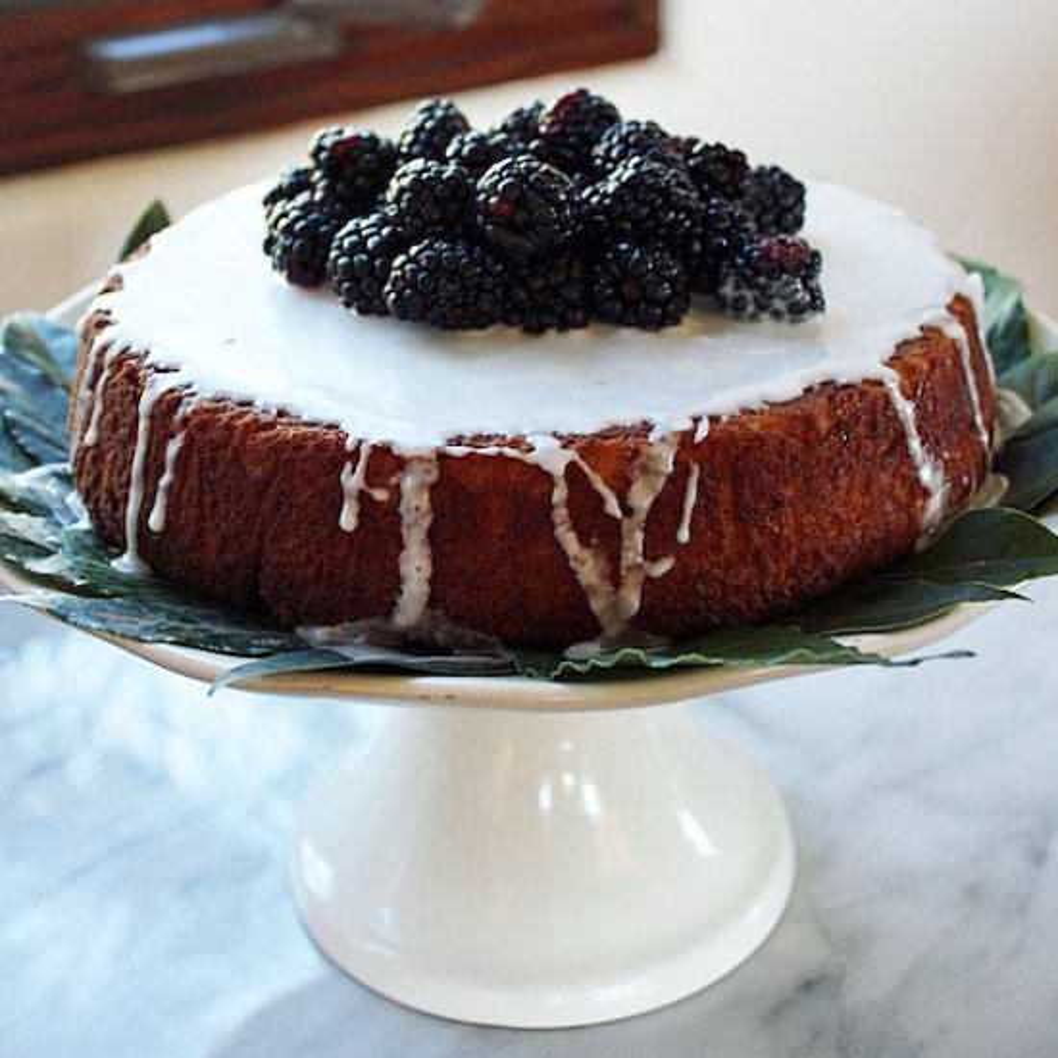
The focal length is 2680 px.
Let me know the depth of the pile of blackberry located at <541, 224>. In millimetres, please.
635 millimetres
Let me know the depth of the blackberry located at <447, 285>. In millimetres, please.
641 millimetres
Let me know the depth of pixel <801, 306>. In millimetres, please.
658 millimetres
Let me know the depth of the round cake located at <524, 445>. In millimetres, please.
611 millimetres
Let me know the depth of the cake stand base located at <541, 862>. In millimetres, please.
692 millimetres
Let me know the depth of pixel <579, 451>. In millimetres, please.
608 millimetres
